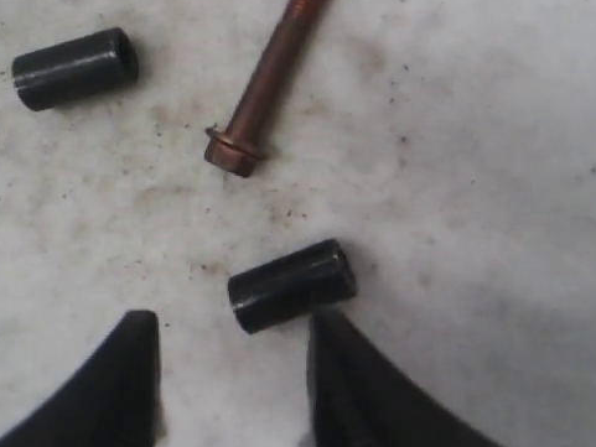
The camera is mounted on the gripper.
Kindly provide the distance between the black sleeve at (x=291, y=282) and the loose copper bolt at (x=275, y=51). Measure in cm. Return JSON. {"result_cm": 6.6}
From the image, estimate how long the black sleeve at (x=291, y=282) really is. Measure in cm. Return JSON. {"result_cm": 3.6}
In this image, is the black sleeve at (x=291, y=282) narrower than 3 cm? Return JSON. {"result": true}
